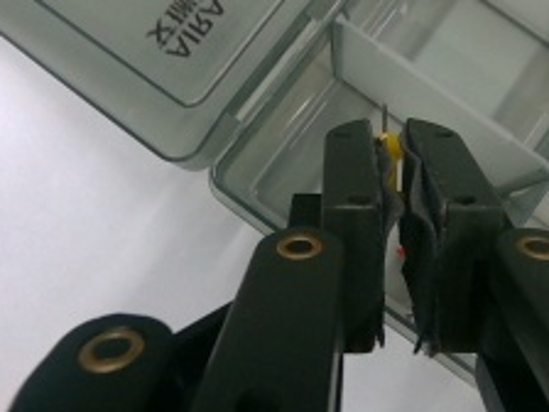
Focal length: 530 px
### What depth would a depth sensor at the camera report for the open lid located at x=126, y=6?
about 161 mm

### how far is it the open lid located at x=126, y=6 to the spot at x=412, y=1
about 87 mm

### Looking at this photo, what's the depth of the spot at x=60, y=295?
about 168 mm

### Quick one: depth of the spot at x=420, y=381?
about 153 mm

